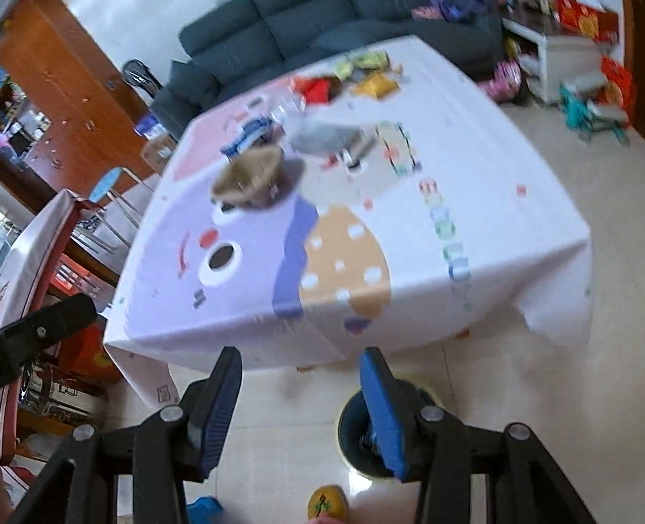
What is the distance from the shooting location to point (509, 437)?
69 mm

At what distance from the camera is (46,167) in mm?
2047

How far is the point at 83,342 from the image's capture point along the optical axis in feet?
3.425

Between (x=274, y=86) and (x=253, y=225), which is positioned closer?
(x=253, y=225)

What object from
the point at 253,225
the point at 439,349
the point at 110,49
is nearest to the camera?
the point at 253,225

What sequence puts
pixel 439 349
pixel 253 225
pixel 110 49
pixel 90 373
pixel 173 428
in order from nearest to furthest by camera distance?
pixel 173 428, pixel 253 225, pixel 439 349, pixel 90 373, pixel 110 49

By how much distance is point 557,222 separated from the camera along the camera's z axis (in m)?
0.240

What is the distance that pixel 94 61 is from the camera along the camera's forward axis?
5.057 ft

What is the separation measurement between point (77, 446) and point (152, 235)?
507 mm

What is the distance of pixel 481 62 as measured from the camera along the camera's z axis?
126.7 cm

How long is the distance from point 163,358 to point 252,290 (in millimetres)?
224

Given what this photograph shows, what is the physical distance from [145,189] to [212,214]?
2.366m

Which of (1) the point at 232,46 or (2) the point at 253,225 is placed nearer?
(2) the point at 253,225

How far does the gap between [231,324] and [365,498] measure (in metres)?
0.718

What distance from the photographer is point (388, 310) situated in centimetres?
29.8

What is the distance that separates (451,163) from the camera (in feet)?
1.079

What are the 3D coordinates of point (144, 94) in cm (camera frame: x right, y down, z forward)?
(-150.7, -148.2, 205.9)

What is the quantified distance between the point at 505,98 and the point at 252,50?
158.8cm

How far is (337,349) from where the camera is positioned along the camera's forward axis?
38.5 centimetres

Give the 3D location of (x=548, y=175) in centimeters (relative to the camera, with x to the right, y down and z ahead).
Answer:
(25.6, -9.9, 27.1)

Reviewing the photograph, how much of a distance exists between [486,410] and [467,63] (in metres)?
1.612

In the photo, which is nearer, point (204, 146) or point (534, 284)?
point (534, 284)

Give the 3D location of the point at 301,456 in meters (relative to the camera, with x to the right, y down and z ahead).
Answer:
(-0.056, 0.582, 0.797)
